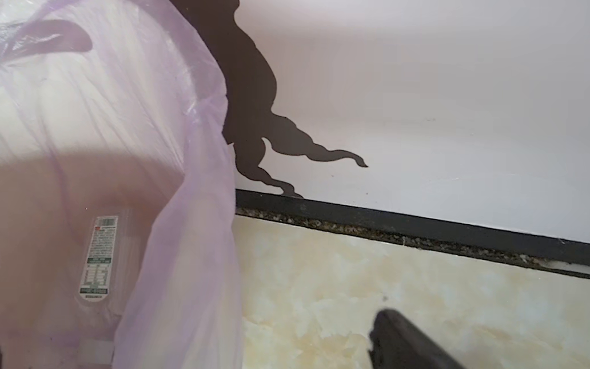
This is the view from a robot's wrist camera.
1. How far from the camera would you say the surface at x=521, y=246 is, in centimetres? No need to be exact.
Around 47 centimetres.
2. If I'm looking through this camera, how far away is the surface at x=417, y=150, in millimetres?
That's 405 millimetres.
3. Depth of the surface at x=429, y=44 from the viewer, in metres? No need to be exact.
About 0.30 metres from the camera.
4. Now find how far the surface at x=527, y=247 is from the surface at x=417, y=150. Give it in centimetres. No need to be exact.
Somewhere around 15 centimetres.
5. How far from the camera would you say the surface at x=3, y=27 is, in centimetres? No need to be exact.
Close to 20 centimetres.
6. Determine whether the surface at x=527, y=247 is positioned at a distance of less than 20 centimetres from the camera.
No
